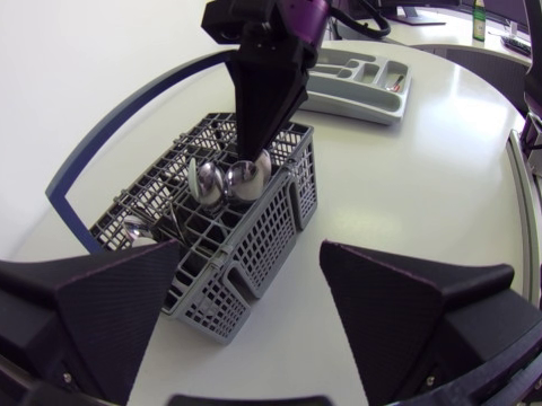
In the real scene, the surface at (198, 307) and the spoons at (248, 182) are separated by ten centimetres, point to point.
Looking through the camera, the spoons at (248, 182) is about nineteen centimetres away.
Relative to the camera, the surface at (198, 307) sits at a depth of seventeen centimetres.
